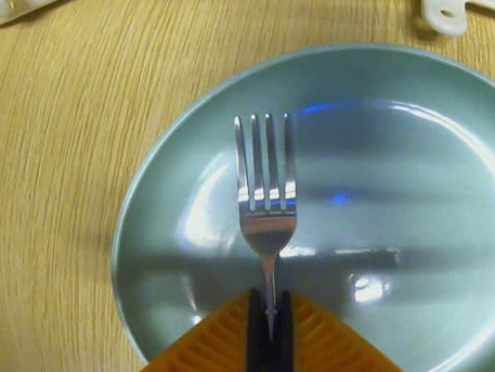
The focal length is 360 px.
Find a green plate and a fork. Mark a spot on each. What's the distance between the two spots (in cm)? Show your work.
Green plate: pixel (434, 248), depth: about 14.4 cm
Fork: pixel (266, 202), depth: about 14.4 cm
Gap in the image plane: about 8.1 cm
Depth gap = 14.4 - 14.4 = 0.0 cm
Distance = sqrt(gap in the image plane^2 + depth gap^2) = sqrt(8.1^2 + 0.0^2) = 8.1 cm
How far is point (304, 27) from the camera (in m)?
0.175
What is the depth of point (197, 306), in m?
0.148
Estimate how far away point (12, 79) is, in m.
0.191
